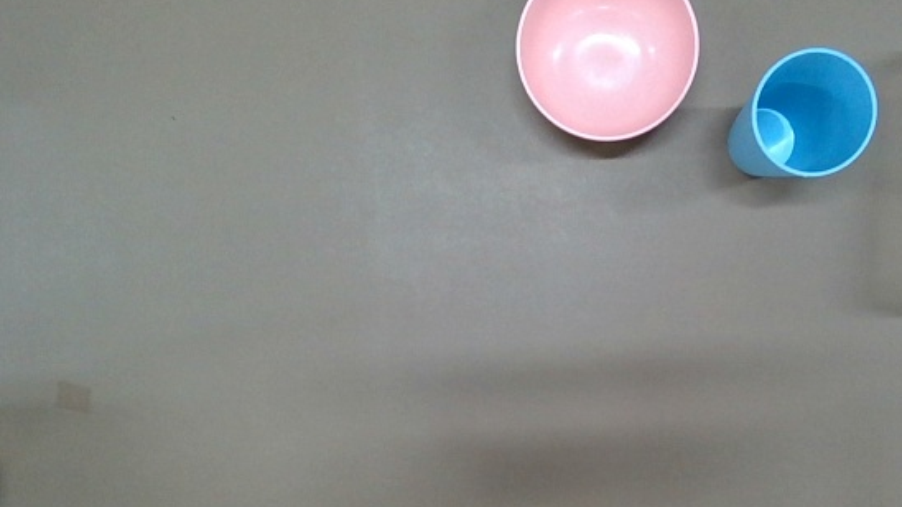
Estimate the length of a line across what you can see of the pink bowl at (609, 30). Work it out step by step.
Actual size ≈ 13.6 cm
Edges: (517, 46), (698, 46)
Apparent size = 698 − 517 = 181 px
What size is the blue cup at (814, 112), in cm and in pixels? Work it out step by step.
Actual size ≈ 8.8 cm
Edges: (741, 112), (876, 112)
Apparent size = 876 − 741 = 135 px
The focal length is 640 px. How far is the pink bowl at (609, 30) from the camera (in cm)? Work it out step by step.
Distance = focal length × actual size / apparent size = 640 × 13.6 / 181 = 48.1 cm
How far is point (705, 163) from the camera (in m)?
0.53
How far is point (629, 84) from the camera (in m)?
0.51
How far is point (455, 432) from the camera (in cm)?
55.8
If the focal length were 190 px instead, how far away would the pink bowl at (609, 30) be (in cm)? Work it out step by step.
Distance = focal length × actual size / apparent size = 190 × 13.6 / 181 = 14.3 cm
